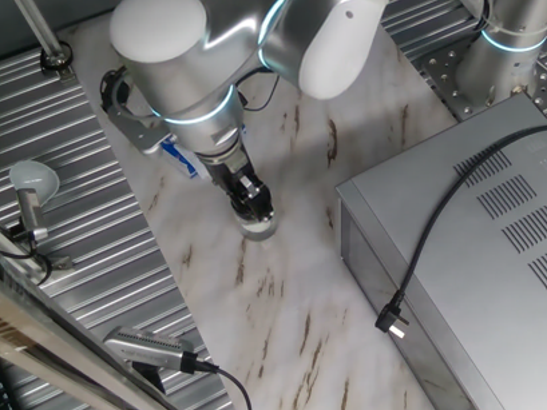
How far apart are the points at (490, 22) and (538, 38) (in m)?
0.088
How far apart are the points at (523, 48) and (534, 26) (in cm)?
5.6
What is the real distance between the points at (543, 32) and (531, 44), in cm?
2.8
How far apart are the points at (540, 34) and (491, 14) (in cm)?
9.3
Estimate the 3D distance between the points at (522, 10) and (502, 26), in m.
0.053
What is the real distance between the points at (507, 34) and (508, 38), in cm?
0.9
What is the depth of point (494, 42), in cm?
108.4
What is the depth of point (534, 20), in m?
1.018
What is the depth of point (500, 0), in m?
1.012
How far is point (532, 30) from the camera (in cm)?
103.8
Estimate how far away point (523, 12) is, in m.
1.003
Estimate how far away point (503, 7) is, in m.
1.016
